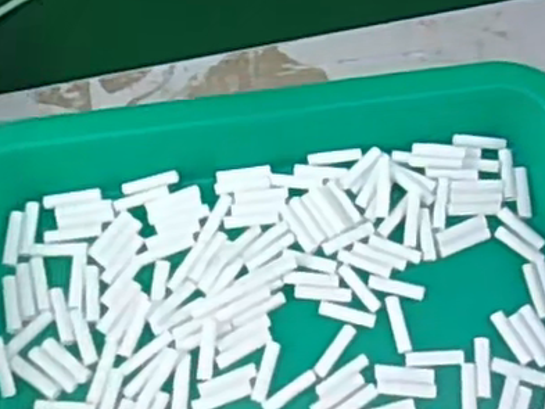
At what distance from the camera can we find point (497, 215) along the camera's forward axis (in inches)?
13.80

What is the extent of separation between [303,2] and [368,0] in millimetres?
36

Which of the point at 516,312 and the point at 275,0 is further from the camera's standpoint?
the point at 275,0

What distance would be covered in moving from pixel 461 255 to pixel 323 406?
0.266ft

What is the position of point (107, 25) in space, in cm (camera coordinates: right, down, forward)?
(-8.8, -9.6, 47.4)

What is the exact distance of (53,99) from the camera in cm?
39.8

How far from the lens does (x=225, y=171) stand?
1.204 ft

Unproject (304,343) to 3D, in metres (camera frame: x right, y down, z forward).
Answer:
(0.013, 0.053, 0.336)

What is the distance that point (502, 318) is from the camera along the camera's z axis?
1.098ft

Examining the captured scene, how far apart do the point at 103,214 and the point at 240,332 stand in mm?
76

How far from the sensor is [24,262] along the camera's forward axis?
35.9 centimetres

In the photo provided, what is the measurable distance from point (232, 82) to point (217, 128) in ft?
0.107

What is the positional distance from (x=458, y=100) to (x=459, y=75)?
0.049 ft

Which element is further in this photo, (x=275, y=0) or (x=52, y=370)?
(x=275, y=0)

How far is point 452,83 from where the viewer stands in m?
0.357

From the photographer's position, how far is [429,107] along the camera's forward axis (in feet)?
1.170

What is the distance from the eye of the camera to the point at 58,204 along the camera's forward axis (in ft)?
1.207

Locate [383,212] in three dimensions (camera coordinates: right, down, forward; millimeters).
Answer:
(46, 3, 354)

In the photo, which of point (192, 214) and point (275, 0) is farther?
point (275, 0)

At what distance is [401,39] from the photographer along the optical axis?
39.7 centimetres

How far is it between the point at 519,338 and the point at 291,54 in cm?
16.3
